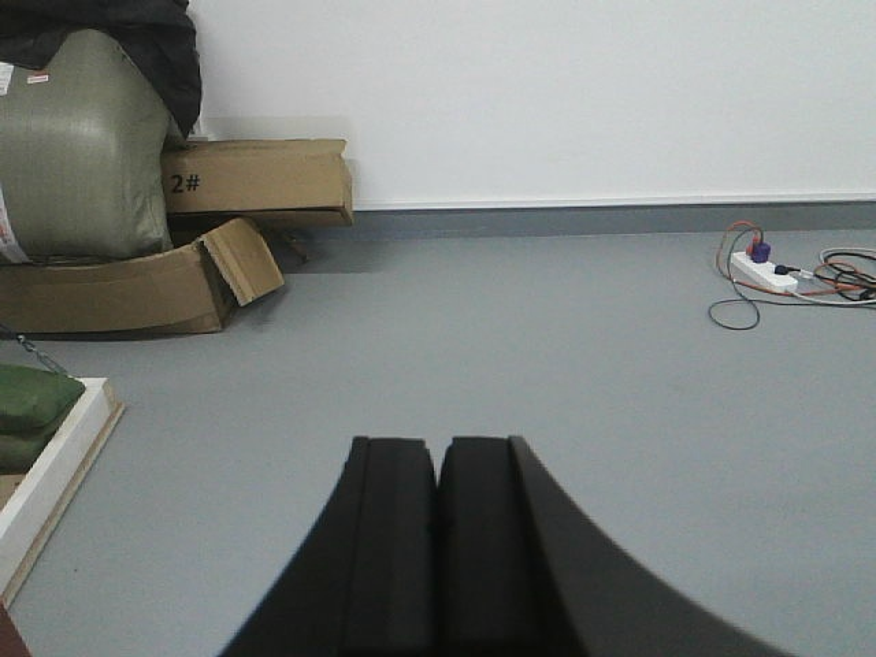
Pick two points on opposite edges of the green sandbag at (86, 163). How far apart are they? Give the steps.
True size ≈ 57.0 cm
Edges: (86, 30), (86, 258)
Size in the image = 258 - 30 = 228 px
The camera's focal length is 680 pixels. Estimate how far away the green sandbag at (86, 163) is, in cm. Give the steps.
Depth = focal length · true size / size in the image = 680 · 57.0 / 228 = 170.0 cm
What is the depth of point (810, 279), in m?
1.973
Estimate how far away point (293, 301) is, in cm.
195.8
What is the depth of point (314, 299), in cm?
197.0
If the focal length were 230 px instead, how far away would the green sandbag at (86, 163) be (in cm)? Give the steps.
Depth = focal length · true size / size in the image = 230 · 57.0 / 228 = 57.5 cm
